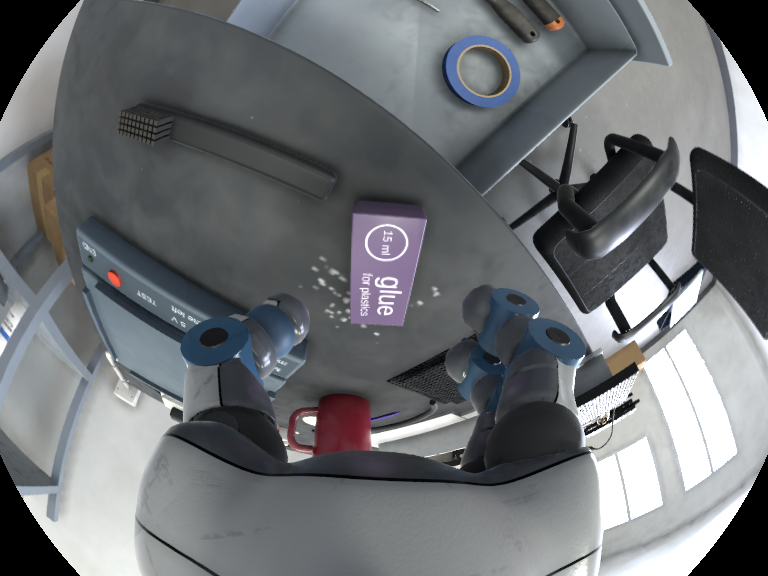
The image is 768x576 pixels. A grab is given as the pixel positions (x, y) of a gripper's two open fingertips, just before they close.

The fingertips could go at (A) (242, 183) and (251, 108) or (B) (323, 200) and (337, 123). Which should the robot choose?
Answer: A

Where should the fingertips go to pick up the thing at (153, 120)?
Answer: [[214, 168], [232, 106]]

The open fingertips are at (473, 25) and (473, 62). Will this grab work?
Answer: Yes

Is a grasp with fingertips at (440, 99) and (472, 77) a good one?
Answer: Yes

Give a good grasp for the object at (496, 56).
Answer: [[465, 31], [474, 56]]

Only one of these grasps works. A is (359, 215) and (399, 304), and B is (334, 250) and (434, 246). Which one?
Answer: B

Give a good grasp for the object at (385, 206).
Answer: [[336, 262], [427, 268]]

